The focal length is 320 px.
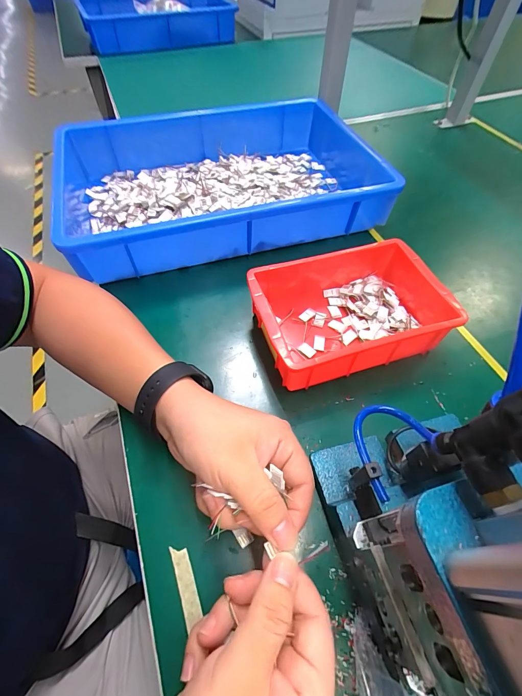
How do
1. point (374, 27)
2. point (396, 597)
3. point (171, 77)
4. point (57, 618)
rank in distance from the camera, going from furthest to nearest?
point (374, 27) > point (171, 77) > point (57, 618) > point (396, 597)

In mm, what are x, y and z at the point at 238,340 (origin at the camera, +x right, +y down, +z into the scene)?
(-26, -9, 366)

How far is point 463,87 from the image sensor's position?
0.59 m

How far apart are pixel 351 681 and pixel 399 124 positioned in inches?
32.21

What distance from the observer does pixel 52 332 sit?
29.8 cm

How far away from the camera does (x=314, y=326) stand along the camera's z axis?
37.3 centimetres

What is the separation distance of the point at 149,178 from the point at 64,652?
573 mm

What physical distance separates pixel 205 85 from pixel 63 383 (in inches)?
37.51

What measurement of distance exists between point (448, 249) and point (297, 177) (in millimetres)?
261

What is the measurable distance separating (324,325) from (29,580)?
386 mm

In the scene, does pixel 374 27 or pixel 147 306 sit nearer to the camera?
pixel 147 306

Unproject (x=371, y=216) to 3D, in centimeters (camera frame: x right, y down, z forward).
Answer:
(15.1, -18.1, 44.0)

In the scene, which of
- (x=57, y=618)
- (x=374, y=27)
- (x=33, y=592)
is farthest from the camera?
(x=374, y=27)

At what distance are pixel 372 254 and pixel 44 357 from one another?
3.656 feet

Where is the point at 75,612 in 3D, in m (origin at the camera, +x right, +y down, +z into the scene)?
(-0.213, 0.305, 0.369)

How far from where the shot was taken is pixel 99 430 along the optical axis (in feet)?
1.61

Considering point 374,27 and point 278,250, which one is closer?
point 278,250

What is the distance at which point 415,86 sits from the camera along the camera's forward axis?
0.76m

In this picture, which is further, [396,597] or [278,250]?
[278,250]

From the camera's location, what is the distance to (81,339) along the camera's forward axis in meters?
0.29

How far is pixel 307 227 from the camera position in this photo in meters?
0.42

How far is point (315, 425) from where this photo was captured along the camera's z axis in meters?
0.32

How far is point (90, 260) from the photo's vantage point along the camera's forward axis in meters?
0.35
